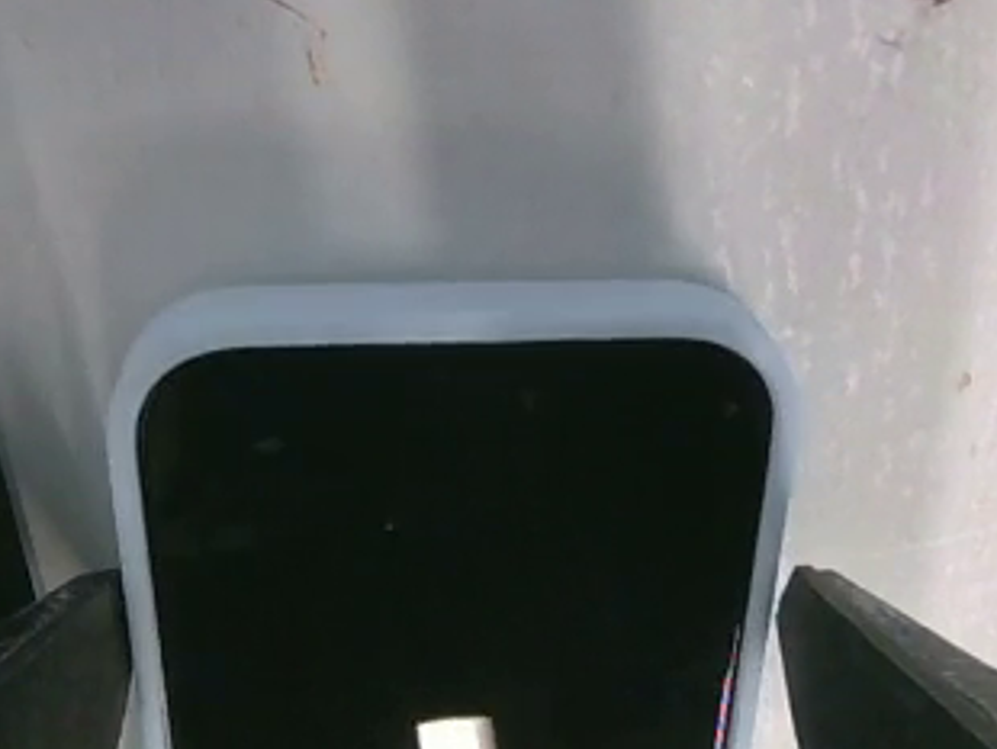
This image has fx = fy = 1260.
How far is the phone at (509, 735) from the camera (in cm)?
16.0
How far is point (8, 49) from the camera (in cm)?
12.6
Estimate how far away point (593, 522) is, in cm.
14.5
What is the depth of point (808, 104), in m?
0.135
